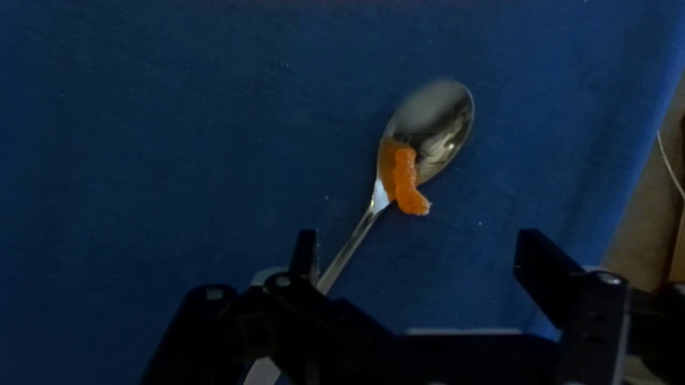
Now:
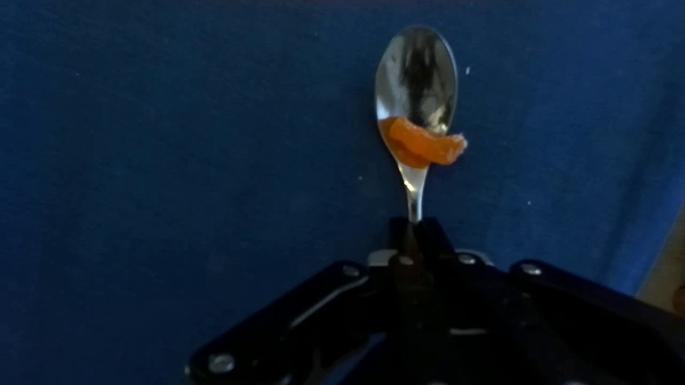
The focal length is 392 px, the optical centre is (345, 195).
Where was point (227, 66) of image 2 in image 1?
[204, 91]
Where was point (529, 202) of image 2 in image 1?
[480, 222]
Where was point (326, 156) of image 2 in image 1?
[295, 176]
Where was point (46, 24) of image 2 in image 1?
[33, 48]
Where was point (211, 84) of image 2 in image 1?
[188, 107]
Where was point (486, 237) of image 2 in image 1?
[441, 254]
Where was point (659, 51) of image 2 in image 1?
[597, 89]
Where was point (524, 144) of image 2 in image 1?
[476, 169]
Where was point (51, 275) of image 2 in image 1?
[32, 282]
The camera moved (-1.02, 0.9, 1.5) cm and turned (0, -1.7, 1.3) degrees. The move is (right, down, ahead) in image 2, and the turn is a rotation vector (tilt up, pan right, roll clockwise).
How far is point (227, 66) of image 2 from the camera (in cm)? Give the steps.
Same point in image 1: (204, 91)
Lens distortion: small
Without the rotation = (204, 91) rotated by (0, 1.7, -1.3) degrees = (215, 95)
Disparity in y = 95 − 66 = 29 px
Pixels from centre = 95 − 195 = -100 px
Depth = (focal length × move down − pixels from centre × move ahead) ÷ disparity = (392 × 0.9 − (-100) × 1.5) ÷ 29 = (352.8 − (-150)) ÷ 29 = 502.8 ÷ 29 = 17.3 cm
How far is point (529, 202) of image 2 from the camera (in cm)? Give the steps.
Same point in image 1: (480, 222)
Lens distortion: small
Without the rotation = (480, 222) rotated by (0, 1.7, -1.3) degrees = (494, 219)
Disparity in x = 494 − 529 = -35 px
Pixels from centre = 494 − 345 = 149 px
Depth = (focal length × move right − pixels from centre × move ahead) ÷ disparity = (392 × (-1.02) − 149 × 1.5) ÷ (-35) = (-399.84 − 223.5) ÷ (-35) = -623.34 ÷ (-35) = 17.8 cm
